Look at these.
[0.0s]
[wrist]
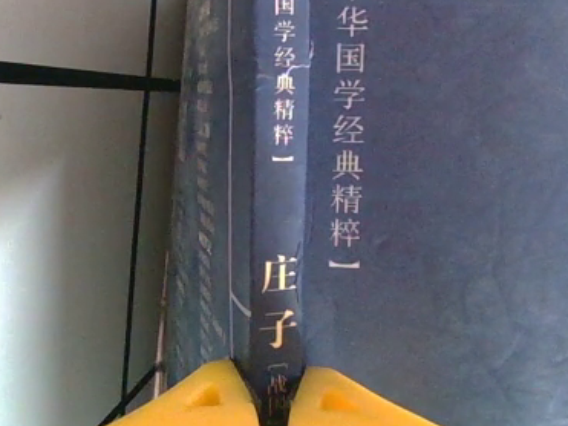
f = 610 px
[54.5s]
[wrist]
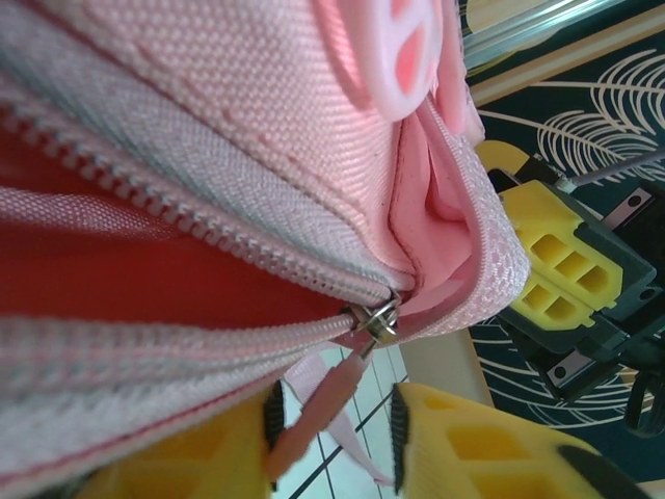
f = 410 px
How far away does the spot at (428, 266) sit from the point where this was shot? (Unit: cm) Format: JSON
{"result_cm": 8.6}
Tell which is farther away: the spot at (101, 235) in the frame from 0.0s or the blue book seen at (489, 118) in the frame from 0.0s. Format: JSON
{"result": "spot at (101, 235) in the frame from 0.0s"}
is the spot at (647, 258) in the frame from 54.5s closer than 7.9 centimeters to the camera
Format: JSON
{"result": false}
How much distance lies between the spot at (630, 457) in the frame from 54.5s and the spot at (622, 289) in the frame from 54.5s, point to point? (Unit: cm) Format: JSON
{"result_cm": 63.7}
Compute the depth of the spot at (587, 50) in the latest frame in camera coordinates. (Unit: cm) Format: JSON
{"result_cm": 71.0}
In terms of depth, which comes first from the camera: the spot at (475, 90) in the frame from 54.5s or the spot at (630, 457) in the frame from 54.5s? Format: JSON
{"result": "spot at (630, 457) in the frame from 54.5s"}
